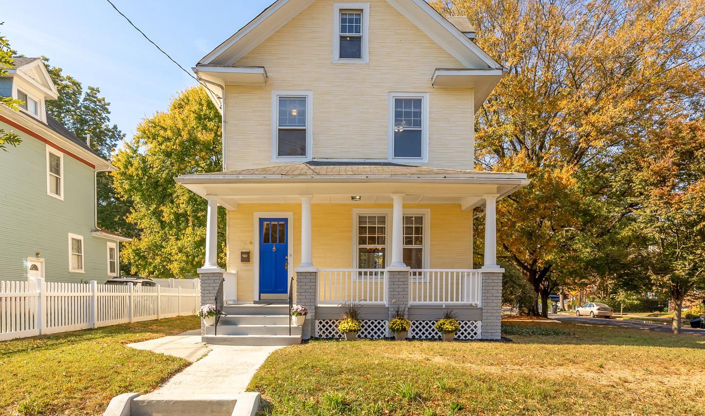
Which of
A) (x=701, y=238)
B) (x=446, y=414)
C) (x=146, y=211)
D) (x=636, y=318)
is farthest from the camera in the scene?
(x=636, y=318)

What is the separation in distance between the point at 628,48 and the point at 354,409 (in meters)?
18.8

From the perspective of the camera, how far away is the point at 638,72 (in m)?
17.9

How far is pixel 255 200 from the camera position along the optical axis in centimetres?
1188

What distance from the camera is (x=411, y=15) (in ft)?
39.7

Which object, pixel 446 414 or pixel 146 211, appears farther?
pixel 146 211

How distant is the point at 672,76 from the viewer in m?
17.5

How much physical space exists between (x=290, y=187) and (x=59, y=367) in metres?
5.16

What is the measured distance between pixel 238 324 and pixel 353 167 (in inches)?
172

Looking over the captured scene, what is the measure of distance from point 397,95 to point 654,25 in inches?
504

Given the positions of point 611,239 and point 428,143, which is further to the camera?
point 611,239

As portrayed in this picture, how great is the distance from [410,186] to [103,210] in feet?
97.7

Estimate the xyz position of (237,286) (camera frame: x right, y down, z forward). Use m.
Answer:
(-2.96, 2.01, 12.18)

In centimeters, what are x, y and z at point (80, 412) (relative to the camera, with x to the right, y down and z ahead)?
(-311, 234, 550)

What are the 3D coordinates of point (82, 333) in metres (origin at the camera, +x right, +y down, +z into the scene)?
(-6.11, 2.84, 10.86)

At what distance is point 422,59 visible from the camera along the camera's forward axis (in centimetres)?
1216

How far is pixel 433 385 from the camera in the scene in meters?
6.05

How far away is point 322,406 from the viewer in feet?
18.0

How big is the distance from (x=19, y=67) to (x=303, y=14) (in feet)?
33.6

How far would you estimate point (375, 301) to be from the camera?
1061 cm

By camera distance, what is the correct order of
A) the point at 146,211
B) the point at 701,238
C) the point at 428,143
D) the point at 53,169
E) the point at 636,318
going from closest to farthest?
the point at 428,143 < the point at 701,238 < the point at 53,169 < the point at 146,211 < the point at 636,318

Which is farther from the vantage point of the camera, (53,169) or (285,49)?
(53,169)

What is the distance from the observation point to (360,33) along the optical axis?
12.2 meters
